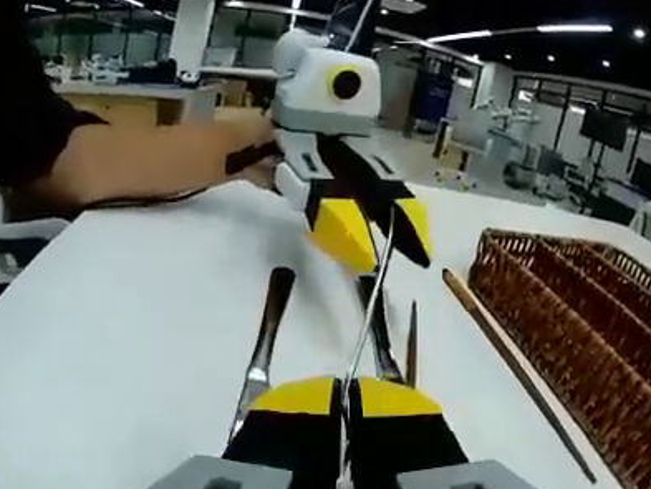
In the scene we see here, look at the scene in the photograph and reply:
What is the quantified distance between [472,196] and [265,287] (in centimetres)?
49.3

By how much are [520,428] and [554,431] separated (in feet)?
0.077

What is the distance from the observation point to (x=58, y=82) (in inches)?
61.14

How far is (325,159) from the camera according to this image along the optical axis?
0.878 ft

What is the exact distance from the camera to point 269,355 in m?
0.192

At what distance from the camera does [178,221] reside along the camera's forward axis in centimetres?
31.9

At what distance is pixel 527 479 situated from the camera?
13.1 cm

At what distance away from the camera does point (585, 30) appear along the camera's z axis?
298.7 cm

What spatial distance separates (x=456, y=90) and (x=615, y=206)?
323.2 centimetres

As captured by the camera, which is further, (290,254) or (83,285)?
(290,254)

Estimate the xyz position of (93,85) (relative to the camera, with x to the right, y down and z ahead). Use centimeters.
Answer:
(-133.1, -86.4, 150.6)

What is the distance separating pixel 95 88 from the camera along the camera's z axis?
1507 millimetres

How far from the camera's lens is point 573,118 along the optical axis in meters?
4.398

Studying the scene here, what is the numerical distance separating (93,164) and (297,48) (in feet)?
0.768

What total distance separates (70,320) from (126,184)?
7.12 inches

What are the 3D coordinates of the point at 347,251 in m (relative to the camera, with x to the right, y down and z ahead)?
(0.012, 0.004, 0.202)

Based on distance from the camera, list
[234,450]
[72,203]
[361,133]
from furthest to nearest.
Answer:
1. [72,203]
2. [361,133]
3. [234,450]

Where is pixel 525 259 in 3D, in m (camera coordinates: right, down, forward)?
(0.209, 0.019, 0.324)

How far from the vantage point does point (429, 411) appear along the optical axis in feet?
0.285

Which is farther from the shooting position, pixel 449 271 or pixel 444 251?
pixel 444 251

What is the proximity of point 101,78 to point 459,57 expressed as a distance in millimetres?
5414

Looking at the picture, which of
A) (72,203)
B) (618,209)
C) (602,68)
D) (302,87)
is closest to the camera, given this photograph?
(302,87)

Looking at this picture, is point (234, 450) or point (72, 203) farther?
point (72, 203)
